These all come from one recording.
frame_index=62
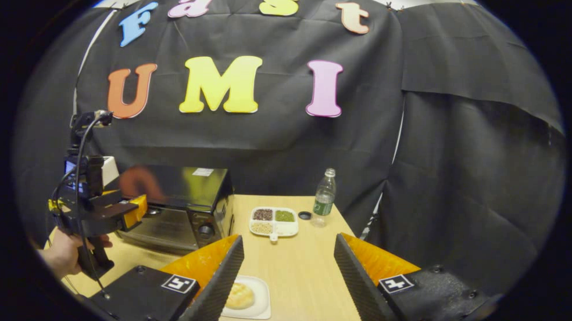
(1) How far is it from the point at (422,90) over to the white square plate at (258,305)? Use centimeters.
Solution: approximately 112.6cm
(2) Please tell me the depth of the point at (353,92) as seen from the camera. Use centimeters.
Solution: approximately 80.6cm
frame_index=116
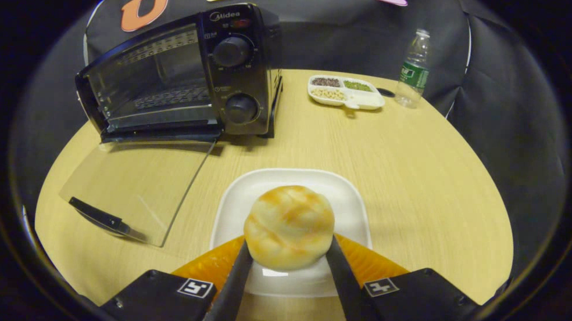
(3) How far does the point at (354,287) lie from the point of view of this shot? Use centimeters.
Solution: approximately 6.8cm
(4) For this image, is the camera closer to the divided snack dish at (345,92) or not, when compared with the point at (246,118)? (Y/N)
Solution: N
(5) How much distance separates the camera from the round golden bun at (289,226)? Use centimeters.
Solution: approximately 11.2cm
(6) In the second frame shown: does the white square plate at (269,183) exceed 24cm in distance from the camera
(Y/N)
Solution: N
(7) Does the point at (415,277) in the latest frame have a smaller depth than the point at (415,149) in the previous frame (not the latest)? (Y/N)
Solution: Y
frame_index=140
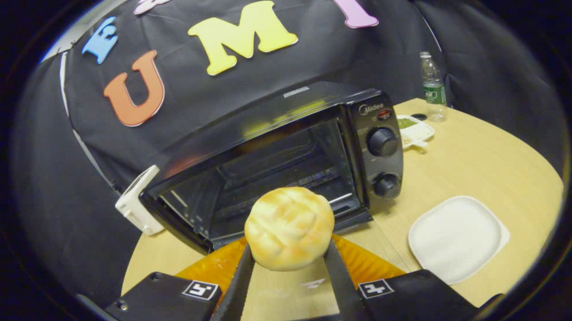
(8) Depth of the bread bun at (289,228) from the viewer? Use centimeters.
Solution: approximately 10.9cm
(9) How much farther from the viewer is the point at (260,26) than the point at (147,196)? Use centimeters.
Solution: approximately 32.6cm
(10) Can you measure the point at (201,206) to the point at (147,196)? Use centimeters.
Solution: approximately 10.7cm
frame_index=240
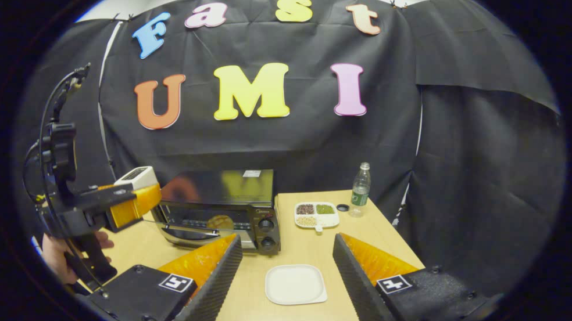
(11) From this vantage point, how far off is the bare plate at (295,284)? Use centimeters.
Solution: approximately 35.0cm
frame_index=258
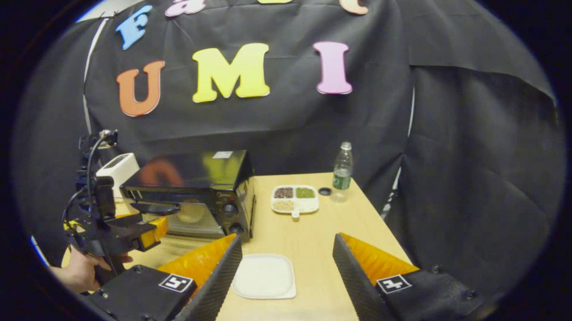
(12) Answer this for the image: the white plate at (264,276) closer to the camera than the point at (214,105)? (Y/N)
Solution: Y
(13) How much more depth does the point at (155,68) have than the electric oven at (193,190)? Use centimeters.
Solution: approximately 27.4cm
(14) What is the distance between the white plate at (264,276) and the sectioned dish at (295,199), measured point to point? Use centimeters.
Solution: approximately 30.2cm
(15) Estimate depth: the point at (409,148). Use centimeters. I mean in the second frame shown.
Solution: approximately 22.7cm
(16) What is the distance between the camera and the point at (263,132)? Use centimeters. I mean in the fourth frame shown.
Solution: approximately 86.1cm
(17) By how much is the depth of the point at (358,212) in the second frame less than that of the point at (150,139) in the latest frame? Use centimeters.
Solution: 59.4cm
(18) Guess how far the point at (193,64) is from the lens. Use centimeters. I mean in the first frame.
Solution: approximately 66.2cm
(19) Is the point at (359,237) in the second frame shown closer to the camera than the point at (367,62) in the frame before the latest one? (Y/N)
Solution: Y
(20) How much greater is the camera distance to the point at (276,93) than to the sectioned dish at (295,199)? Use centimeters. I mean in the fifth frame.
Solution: approximately 18.7cm
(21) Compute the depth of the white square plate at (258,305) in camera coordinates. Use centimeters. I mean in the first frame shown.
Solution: approximately 27.1cm
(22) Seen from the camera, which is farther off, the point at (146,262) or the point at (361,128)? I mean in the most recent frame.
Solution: the point at (361,128)
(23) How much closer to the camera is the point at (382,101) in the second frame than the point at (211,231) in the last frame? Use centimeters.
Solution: 11.7cm
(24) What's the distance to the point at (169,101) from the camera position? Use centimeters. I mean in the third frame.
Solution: approximately 57.1cm
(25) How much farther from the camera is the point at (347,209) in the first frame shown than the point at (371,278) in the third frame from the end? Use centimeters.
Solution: 89.5cm
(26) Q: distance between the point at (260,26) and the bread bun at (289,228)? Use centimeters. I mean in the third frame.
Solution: approximately 74.2cm
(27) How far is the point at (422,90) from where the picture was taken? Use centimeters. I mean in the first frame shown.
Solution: approximately 68.2cm
